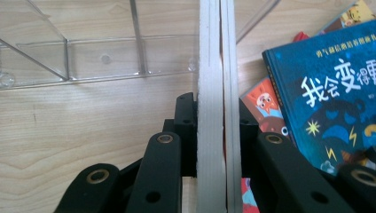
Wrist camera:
What is the depth value of the thin white-edged book at x=215, y=89? Answer in inches.
=> 3.0
Estimate how far from the lens the spot at x=14, y=157 is. Answer in inches.
=> 7.6
The spot at x=341, y=25 and the spot at x=83, y=89: which one is nearer to the camera?
=> spot at x=83, y=89
How far is the spot at x=310, y=113 from where the picture was taken? Answer in inches.
=> 8.6
